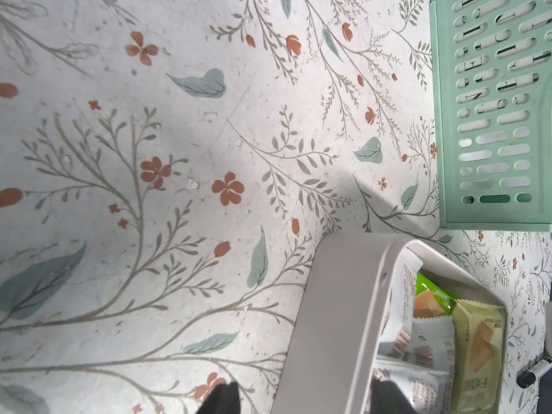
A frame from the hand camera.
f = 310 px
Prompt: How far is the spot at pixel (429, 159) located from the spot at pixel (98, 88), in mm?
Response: They're about 261 millimeters apart.

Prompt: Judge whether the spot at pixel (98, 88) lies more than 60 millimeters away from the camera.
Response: yes

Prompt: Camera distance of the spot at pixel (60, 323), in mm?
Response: It's roughly 122 millimeters from the lens.

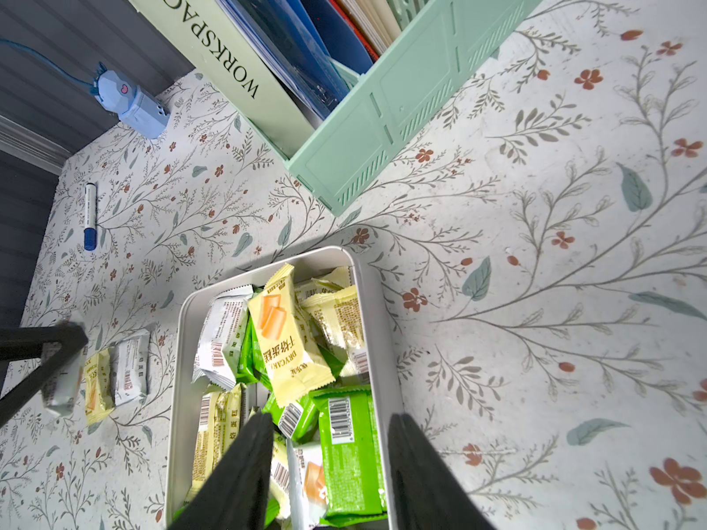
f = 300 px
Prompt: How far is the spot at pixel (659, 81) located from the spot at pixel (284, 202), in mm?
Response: They're about 326 millimeters apart.

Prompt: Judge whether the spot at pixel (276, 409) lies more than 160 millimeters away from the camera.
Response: yes

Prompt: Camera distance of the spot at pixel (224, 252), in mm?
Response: It's roughly 360 millimeters from the lens.

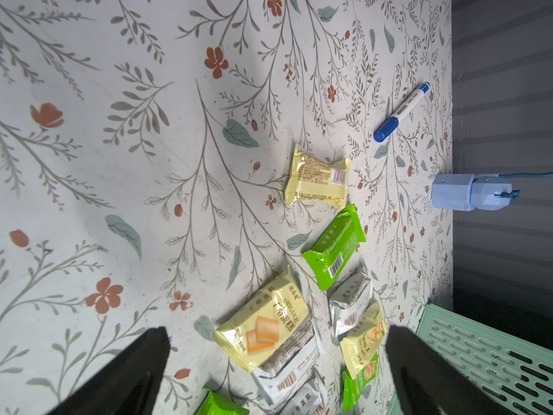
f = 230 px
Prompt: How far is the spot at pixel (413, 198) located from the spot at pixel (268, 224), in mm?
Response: They're about 293 millimeters apart.

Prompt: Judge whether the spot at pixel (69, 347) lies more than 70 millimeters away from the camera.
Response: yes

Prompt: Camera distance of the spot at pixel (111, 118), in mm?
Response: It's roughly 136 millimeters from the lens.

